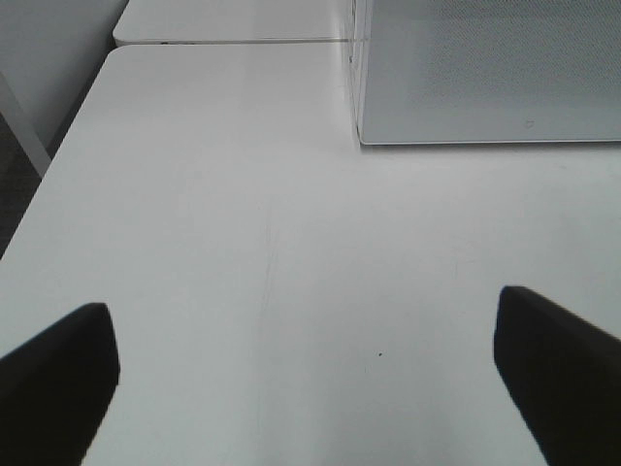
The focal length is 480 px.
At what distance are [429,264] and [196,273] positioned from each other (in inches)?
8.43

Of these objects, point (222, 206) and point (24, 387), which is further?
point (222, 206)

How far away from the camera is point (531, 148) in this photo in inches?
21.25

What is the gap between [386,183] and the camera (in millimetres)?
511

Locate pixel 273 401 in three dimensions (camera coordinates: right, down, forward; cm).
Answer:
(-2.7, 14.2, 36.2)

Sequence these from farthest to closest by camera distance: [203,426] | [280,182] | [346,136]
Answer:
[346,136], [280,182], [203,426]

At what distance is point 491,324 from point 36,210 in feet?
1.49

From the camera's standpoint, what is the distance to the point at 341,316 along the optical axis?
0.41 m

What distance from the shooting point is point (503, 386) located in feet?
1.20

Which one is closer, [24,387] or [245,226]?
[24,387]

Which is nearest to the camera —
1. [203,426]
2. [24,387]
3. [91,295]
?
[24,387]

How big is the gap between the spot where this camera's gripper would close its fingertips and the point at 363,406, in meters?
0.27

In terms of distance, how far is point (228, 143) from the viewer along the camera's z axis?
0.56 metres

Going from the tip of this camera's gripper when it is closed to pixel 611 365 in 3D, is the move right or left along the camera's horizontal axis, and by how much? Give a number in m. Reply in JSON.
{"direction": "right", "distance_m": 0.051}

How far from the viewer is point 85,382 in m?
0.10

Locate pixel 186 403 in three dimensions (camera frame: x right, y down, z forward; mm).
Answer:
(-92, 144, 363)

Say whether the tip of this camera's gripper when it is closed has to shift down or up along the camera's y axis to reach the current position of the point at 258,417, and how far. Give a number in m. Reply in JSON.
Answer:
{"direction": "down", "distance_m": 0.120}

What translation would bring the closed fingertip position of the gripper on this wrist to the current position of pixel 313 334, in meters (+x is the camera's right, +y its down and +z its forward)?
(0.004, 0.070, 0.276)

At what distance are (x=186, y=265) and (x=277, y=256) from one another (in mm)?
84

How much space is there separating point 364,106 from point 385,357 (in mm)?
249

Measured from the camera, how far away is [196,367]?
0.38 meters

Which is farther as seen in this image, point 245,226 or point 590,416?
point 245,226

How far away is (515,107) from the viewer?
0.50m

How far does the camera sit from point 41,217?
0.49m

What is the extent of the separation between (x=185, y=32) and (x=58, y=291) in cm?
45.7

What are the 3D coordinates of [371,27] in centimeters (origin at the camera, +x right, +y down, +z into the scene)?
(5.6, -16.4, 42.9)

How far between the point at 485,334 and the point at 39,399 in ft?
1.21
